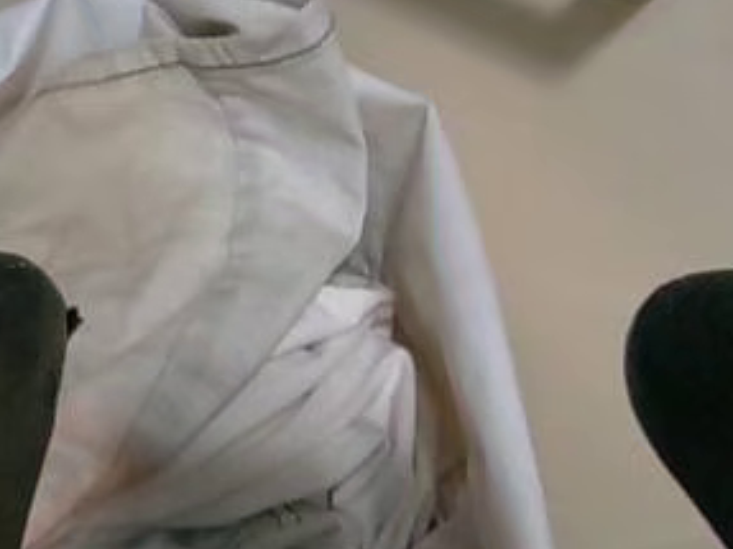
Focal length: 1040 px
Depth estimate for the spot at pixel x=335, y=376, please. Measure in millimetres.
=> 318 mm.
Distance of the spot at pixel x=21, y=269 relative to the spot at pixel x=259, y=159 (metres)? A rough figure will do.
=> 0.25 m.
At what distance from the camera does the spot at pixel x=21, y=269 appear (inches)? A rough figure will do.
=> 4 in.
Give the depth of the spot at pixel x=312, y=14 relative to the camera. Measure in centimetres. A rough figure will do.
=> 31 cm.
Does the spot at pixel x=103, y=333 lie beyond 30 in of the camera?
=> Nope.
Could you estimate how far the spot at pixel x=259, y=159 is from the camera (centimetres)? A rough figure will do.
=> 35 cm.
